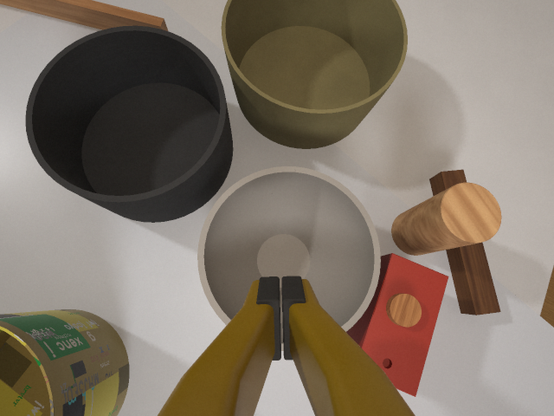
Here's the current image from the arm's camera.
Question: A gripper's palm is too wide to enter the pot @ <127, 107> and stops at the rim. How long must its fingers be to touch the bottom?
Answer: 6 cm

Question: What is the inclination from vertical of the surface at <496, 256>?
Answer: 90 degrees

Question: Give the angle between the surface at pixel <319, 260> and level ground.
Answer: 43 degrees

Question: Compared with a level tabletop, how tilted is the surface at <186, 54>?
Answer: 90 degrees

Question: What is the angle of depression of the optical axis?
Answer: 76 degrees

